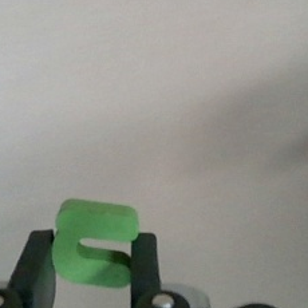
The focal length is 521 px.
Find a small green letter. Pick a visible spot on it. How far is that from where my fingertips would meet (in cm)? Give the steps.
Where the fingertips would meet: pixel (90, 281), depth ≈ 16.4 cm
Small green letter: pixel (96, 220), depth ≈ 14.8 cm
Forward = object depth - fingertip depth = 14.8 - 16.4 = -1.6 cm
Right of the fingertips ≈ 0.3 cm
Down from the fingertips ≈ -2.4 cm
Straight-line distance = √(forward² + right² + down²) = √((-1.6)² + 0.3² + (-2.4)²) = 2.9 cm
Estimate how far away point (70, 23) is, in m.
0.23
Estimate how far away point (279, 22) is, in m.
0.22
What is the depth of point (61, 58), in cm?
23.3
